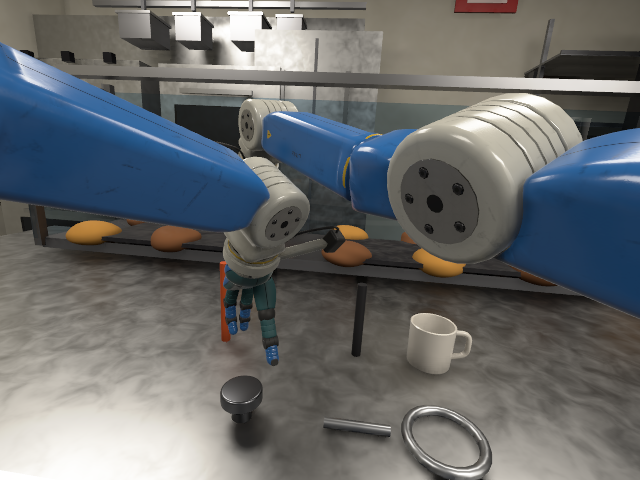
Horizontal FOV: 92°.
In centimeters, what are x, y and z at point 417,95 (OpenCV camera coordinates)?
(98.5, -145.9, 312.6)

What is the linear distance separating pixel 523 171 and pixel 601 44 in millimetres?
4074

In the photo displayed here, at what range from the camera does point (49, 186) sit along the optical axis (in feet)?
0.508

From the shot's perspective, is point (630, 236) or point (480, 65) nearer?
point (630, 236)

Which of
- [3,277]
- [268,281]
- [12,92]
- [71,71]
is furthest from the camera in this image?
[71,71]

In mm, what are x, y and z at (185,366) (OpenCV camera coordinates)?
(-259, 243, 596)

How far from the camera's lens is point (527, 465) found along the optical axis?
1.418 ft

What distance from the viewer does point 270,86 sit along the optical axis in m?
2.066

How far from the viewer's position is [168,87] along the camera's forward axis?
2141 millimetres

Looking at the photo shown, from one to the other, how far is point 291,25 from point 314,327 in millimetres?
2594

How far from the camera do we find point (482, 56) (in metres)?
2.986

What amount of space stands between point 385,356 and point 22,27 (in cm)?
433.6

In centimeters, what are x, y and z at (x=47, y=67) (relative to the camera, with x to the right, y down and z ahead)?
(-14.0, -8.8, 15.9)

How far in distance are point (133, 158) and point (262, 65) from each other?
2.277 metres

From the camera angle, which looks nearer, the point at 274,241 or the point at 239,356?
the point at 274,241

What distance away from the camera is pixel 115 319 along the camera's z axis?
29.50 inches

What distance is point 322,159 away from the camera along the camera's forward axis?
32.1cm

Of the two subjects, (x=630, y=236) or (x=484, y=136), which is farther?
(x=484, y=136)

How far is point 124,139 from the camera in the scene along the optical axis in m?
0.163

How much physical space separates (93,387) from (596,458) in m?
0.795

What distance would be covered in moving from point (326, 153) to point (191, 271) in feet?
3.040

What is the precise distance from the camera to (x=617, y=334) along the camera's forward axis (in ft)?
2.683

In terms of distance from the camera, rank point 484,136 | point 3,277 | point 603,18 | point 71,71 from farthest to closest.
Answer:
1. point 603,18
2. point 71,71
3. point 3,277
4. point 484,136
